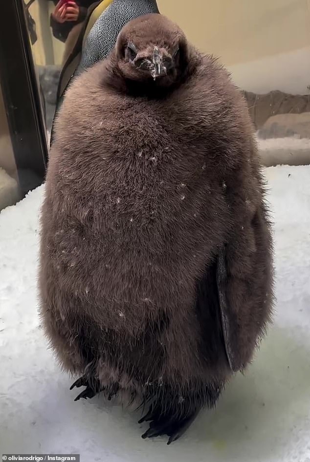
distance from camera to the penguin chick located at (154, 228) in feet? 4.7 feet.
Quick one: depth of point (232, 220) in feet? 4.8 feet.
So how far away from us is point (107, 163) in this picture in feet? 4.7 feet.
how far away is point (118, 141) from the camera in this shot
I need it in feet. 4.7 feet.
Point (158, 354): more than 2 feet from the lens or not? True or false? True.
